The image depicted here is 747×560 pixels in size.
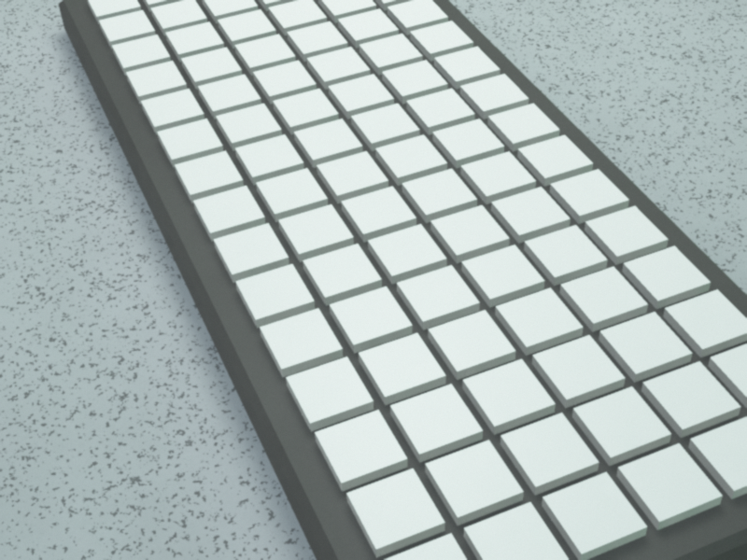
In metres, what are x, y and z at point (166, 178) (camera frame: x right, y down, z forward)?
(-0.062, -0.030, 0.343)

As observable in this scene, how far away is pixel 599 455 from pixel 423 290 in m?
0.07

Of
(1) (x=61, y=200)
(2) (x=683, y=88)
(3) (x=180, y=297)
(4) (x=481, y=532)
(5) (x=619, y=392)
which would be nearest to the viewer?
(4) (x=481, y=532)

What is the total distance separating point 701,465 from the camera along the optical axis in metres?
0.26

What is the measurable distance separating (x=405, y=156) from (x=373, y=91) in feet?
0.12

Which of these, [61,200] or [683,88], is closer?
[61,200]

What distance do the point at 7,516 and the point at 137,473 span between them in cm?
3.1

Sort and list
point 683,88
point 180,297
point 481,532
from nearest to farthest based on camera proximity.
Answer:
point 481,532 → point 180,297 → point 683,88

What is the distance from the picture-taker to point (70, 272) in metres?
0.33

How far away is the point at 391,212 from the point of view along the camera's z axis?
323mm

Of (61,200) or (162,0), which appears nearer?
(61,200)

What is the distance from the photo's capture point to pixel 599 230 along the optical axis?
1.030 feet

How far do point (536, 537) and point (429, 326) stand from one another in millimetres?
69

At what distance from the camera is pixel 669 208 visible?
1.136ft

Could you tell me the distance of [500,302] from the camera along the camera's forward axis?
0.977 ft

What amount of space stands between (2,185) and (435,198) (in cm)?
14.2

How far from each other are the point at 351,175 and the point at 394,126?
2.7cm

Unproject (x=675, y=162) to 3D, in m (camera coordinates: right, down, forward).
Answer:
(0.095, -0.037, 0.363)

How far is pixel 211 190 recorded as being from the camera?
0.33m

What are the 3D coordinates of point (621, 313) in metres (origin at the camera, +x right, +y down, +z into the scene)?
(0.062, 0.008, 0.290)

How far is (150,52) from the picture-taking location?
39.0 centimetres

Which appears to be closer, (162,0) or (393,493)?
(393,493)

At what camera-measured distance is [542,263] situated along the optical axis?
305 mm
